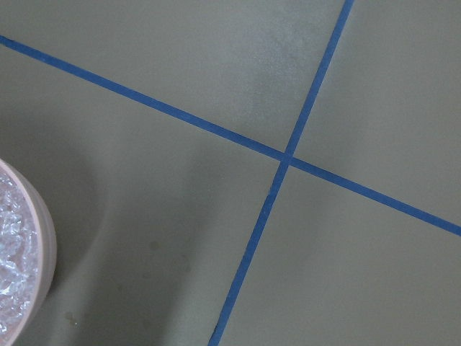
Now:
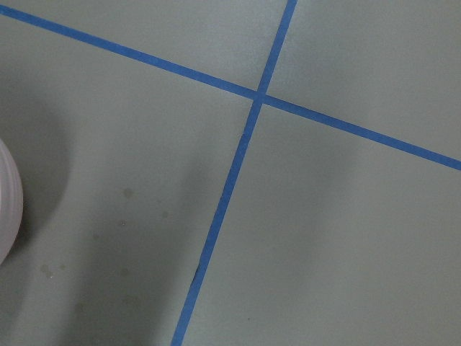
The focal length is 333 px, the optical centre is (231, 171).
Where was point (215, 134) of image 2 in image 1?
[241, 192]
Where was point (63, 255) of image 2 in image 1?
[88, 303]
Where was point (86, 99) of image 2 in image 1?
[119, 151]
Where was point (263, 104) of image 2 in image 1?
[289, 166]
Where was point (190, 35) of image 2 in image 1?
[223, 94]
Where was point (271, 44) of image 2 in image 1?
[301, 107]
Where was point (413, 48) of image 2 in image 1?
[437, 119]
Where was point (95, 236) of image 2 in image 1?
[120, 286]
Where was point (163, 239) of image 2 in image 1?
[185, 294]
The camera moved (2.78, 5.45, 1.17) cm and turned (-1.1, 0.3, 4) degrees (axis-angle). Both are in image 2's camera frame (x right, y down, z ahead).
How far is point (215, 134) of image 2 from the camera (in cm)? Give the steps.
In image 1: (241, 192)
Lens distortion: small
Without the rotation = (241, 192) rotated by (1.1, -0.3, -4) degrees = (240, 185)
Shift in y = 185 - 134 = 51 px
Pixels from centre = 185 - 171 = 14 px
Depth = (focal length * move down - pixels from centre * move ahead) / shift = (333 * 5.45 - 14 * 1.17) / 51 = (1814.85 - 16.38) / 51 = 1798.47 / 51 = 35.3 cm
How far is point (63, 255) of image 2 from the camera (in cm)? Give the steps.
In image 1: (88, 303)
Lens distortion: small
Without the rotation = (88, 303) rotated by (1.1, -0.3, -4) degrees = (96, 306)
Shift in y = 306 - 255 = 51 px
Pixels from centre = 306 - 171 = 135 px
Depth = (focal length * move down - pixels from centre * move ahead) / shift = (333 * 5.45 - 135 * 1.17) / 51 = (1814.85 - 157.95) / 51 = 1656.9 / 51 = 32.5 cm
